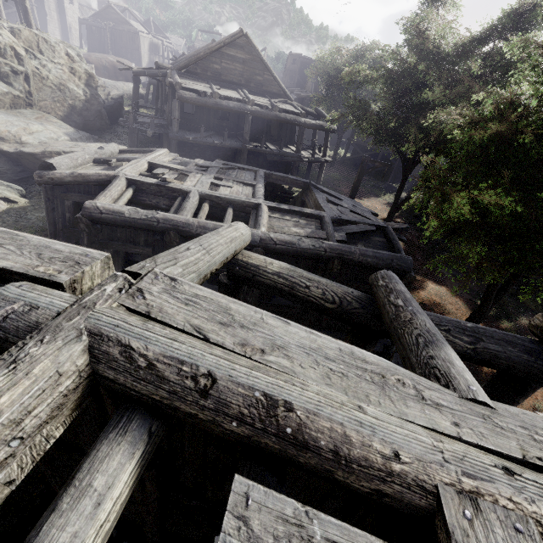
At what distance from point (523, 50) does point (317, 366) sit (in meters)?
10.9

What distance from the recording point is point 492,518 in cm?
109

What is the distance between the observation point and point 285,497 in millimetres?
1111

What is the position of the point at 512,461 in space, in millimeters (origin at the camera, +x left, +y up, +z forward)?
(-1206, -947, 1356)

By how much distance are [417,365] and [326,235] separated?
657 cm

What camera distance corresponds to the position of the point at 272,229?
823 cm

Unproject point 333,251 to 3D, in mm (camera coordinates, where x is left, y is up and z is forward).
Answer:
(-1668, 541, 7363)

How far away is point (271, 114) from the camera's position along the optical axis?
18422 millimetres

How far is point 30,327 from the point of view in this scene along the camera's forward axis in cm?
138

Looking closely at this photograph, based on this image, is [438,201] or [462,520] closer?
[462,520]

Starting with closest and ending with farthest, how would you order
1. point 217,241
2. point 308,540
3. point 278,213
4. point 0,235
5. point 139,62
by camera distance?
point 308,540 < point 0,235 < point 217,241 < point 278,213 < point 139,62

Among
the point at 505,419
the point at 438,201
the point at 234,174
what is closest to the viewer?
the point at 505,419

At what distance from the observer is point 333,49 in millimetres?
24359

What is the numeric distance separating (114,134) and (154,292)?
26944mm

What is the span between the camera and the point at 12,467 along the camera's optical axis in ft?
3.27

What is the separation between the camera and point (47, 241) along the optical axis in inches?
76.4

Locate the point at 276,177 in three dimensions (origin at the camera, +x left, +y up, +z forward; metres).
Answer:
(-0.22, 4.45, 12.90)

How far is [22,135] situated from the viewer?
42.3ft

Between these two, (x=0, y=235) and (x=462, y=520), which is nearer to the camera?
(x=462, y=520)

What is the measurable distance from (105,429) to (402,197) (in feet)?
99.4

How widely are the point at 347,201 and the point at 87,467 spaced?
12253 millimetres

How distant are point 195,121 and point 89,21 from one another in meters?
52.9

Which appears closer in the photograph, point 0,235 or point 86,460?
point 86,460
